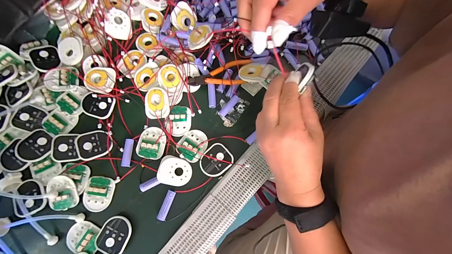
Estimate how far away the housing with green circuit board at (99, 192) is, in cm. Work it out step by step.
Edges: (98, 176), (98, 212)
Actual span: about 6.3 cm
Apparent span = 212 - 176 = 36 px
Focal length: about 210 px
Depth = focal length * actual span / apparent span = 210 * 6.3 / 36 = 36.8 cm
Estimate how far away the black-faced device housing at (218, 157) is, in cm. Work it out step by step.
Edges: (203, 173), (228, 149)
Actual span: about 6.3 cm
Apparent span = sqrt((228 - 203)^2 + (173 - 149)^2) = 35 px
Depth = focal length * actual span / apparent span = 210 * 6.3 / 35 = 37.8 cm
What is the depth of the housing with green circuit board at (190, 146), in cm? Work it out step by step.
Edges: (202, 131), (182, 158)
Actual span: about 6.2 cm
Apparent span = sqrt((202 - 182)^2 + (158 - 131)^2) = 34 px
Depth = focal length * actual span / apparent span = 210 * 6.2 / 34 = 38.3 cm
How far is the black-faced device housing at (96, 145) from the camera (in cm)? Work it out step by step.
Edges: (76, 149), (112, 140)
Actual span: about 6.7 cm
Apparent span = sqrt((112 - 76)^2 + (149 - 140)^2) = 37 px
Depth = focal length * actual span / apparent span = 210 * 6.7 / 37 = 38.0 cm
